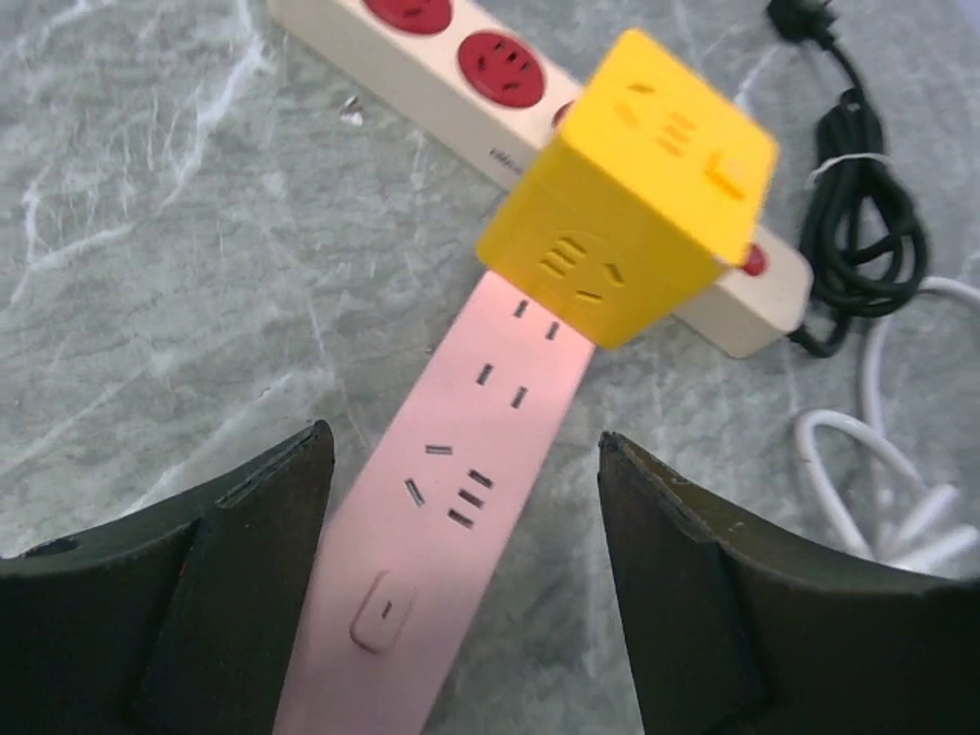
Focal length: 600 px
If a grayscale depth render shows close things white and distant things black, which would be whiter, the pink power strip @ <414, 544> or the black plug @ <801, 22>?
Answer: the pink power strip
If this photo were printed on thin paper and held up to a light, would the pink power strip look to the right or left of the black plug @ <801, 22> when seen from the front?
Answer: left
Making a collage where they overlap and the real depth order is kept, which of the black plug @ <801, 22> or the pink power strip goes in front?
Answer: the pink power strip
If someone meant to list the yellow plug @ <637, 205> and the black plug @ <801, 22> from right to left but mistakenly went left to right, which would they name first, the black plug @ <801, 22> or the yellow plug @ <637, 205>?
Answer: the yellow plug
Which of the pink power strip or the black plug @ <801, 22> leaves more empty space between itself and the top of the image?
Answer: the pink power strip
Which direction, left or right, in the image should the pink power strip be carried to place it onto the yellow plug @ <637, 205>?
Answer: right
